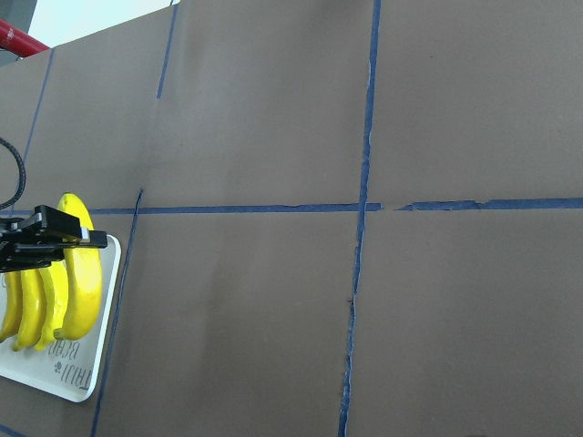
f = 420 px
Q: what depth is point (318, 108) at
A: It's roughly 57.3 cm from the lens.
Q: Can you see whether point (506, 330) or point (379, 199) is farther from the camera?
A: Point (379, 199) is farther.
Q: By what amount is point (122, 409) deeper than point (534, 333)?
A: By about 22.8 cm.
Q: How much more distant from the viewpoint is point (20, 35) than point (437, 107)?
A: Around 64.0 cm deeper.
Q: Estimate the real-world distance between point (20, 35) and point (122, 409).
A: Just about 104.5 cm.
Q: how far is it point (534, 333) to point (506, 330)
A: About 2.4 cm apart.
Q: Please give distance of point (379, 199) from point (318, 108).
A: Approximately 16.2 cm.
